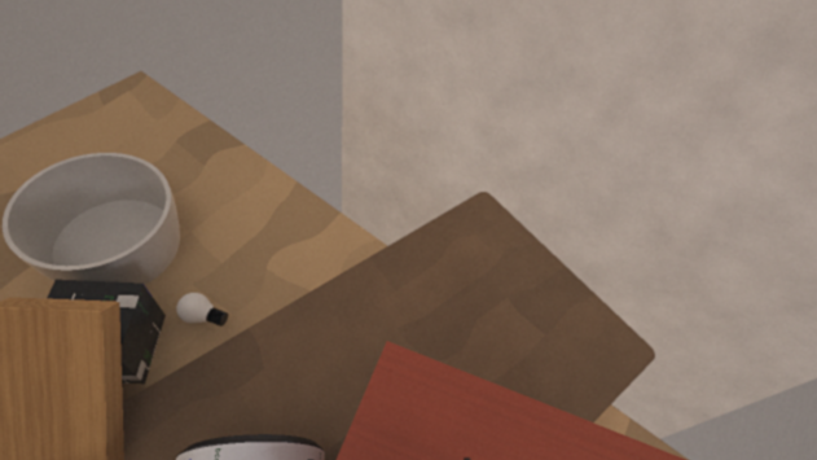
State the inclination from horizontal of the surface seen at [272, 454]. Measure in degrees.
23
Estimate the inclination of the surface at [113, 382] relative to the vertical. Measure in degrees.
0
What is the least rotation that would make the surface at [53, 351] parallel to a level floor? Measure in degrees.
44
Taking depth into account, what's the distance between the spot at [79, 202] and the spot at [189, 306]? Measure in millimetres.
154
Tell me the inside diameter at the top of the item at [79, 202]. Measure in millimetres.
107
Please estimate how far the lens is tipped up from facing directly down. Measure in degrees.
37
